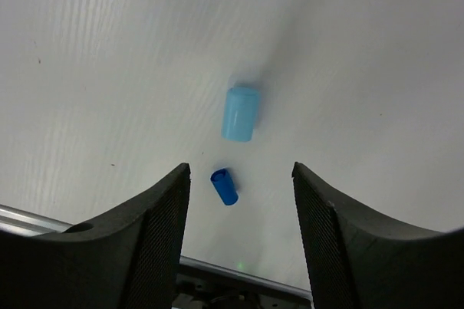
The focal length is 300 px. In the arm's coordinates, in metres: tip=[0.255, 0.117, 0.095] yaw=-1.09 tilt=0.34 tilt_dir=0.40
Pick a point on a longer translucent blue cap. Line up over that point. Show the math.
Longer translucent blue cap: at (242, 100)
Spot straight below the gripper: (237, 105)
Error right in the image ≈ 0.003 m
Error up in the image ≈ 0.004 m
Image right, in the arm's axes = (cos(yaw), sin(yaw)) = (cos(-1.09), sin(-1.09)) = (0.462, -0.887)
Image up, in the arm's axes = (-sin(yaw), cos(yaw)) = (0.887, 0.462)
Move = error right × image right + error up × image up = 0.003 × (0.462, -0.887) + 0.004 × (0.887, 0.462) = (0.005, -0.001) m
Goal = tip + move = (0.255, 0.117) + (0.005, -0.001) = (0.260, 0.116) m
Length of the move = √(0.005² + (-0.001)²) = 0.005 m
Lined up before moving (within 0.02 m)? 0.005 < 0.02, so yes
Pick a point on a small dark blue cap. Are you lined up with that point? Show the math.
Small dark blue cap: at (222, 180)
Spot straight below the gripper: (237, 105)
Error right in the image ≈ -0.014 m
Error up in the image ≈ -0.072 m
Image right, in the arm's axes = (cos(yaw), sin(yaw)) = (cos(-1.09), sin(-1.09)) = (0.462, -0.887)
Image up, in the arm's axes = (-sin(yaw), cos(yaw)) = (0.887, 0.462)
Move = error right × image right + error up × image up = -0.014 × (0.462, -0.887) + (-0.072) × (0.887, 0.462) = (-0.070, -0.021) m
Goal = tip + move = (0.255, 0.117) + (-0.070, -0.021) = (0.185, 0.096) m
Length of the move = √((-0.070)² + (-0.021)²) = 0.073 m
Lined up (within 0.02 m)? 0.073 ≥ 0.02, so no
